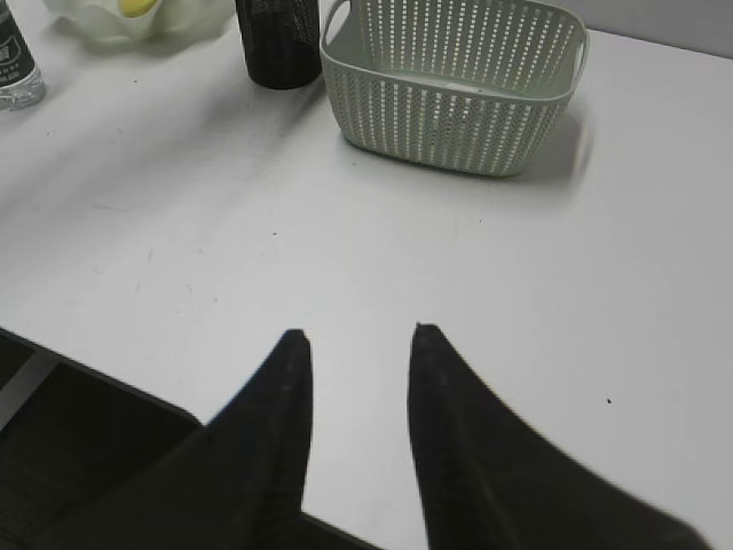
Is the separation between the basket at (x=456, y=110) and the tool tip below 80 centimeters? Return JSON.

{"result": true}

